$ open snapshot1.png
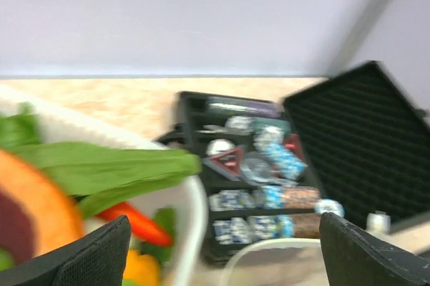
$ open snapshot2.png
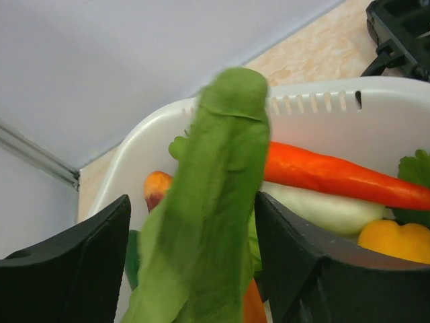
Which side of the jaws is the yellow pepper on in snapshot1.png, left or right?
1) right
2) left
2)

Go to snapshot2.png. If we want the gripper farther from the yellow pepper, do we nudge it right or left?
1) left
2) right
1)

